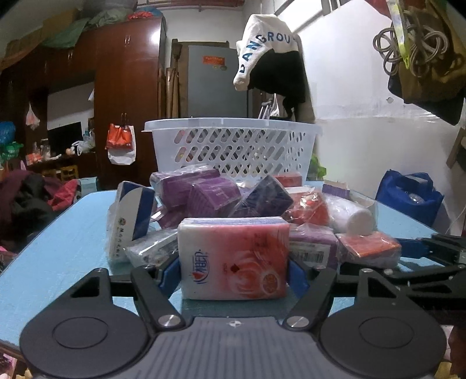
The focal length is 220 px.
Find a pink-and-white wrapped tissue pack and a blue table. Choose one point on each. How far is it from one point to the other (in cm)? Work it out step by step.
Pink-and-white wrapped tissue pack: pixel (234, 258), depth ≈ 12.1 cm
Blue table: pixel (58, 233), depth ≈ 22.1 cm
Offset across the image ≈ 23.6 cm
Depth offset = 22.1 - 12.1 = 10.0 cm
Distance = √(offset across the image² + depth offset²) = √(23.6² + 10.0²) = 25.6 cm
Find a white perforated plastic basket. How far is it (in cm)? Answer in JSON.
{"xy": [233, 146], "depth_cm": 30.1}
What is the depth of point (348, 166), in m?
0.97
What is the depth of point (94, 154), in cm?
211.2
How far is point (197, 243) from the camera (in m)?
0.12
